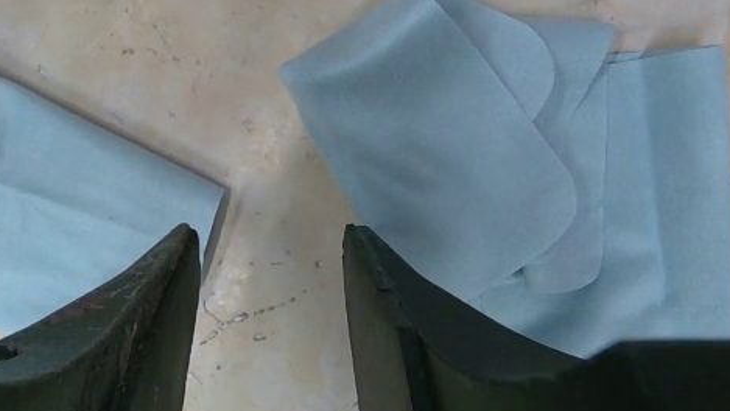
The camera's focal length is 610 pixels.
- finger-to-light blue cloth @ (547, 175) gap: 68 mm
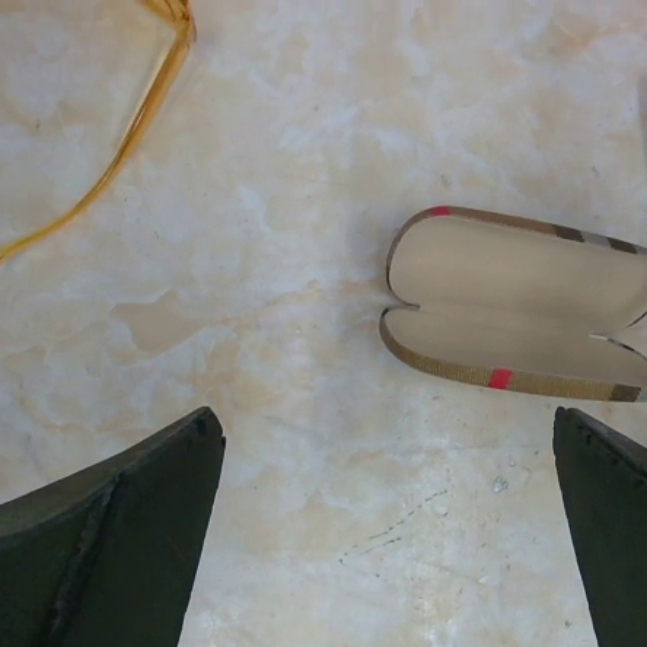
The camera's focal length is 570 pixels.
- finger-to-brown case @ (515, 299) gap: 199 mm
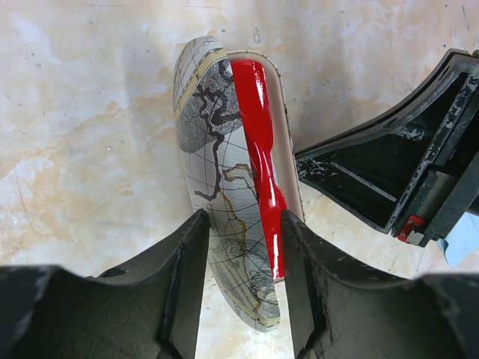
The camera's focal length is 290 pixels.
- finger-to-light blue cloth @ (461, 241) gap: 291 mm
